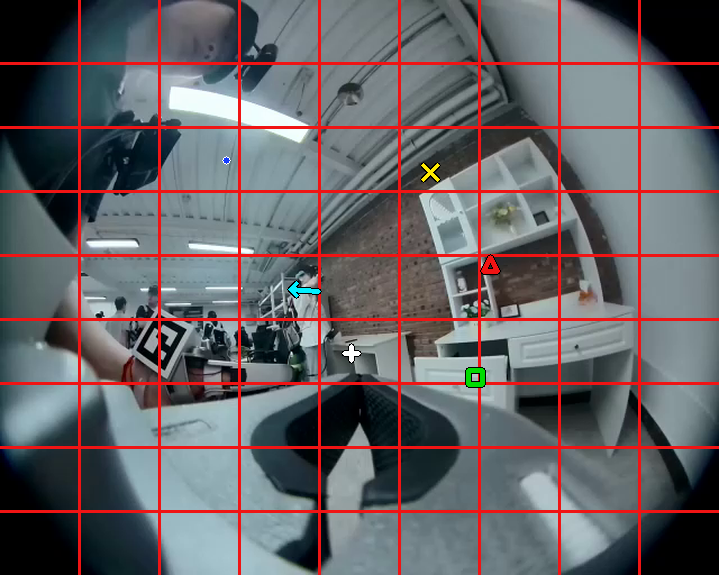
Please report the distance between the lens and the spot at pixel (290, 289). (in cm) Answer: 325 centimetres.
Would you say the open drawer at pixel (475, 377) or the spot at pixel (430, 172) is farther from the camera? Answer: The spot at pixel (430, 172).
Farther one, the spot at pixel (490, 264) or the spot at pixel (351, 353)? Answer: The spot at pixel (351, 353).
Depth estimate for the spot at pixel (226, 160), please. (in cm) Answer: 141 centimetres.
